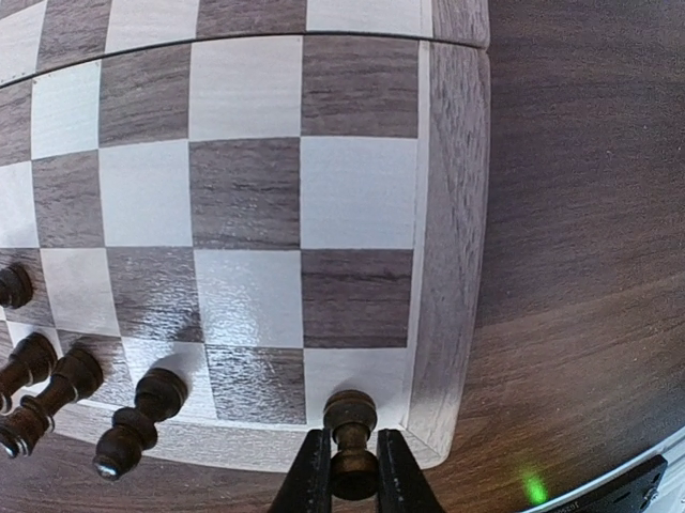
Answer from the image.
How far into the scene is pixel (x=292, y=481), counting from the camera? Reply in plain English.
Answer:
About 67 mm from the camera.
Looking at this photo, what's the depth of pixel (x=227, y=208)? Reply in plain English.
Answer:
The depth is 93 mm.
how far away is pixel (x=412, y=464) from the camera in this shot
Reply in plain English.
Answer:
The depth is 72 mm.
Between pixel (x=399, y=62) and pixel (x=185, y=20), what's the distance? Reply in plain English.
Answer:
Best guess: 61 mm.
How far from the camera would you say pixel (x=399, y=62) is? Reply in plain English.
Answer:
Estimated at 86 mm.
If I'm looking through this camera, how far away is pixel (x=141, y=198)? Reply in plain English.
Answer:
Its depth is about 91 mm.
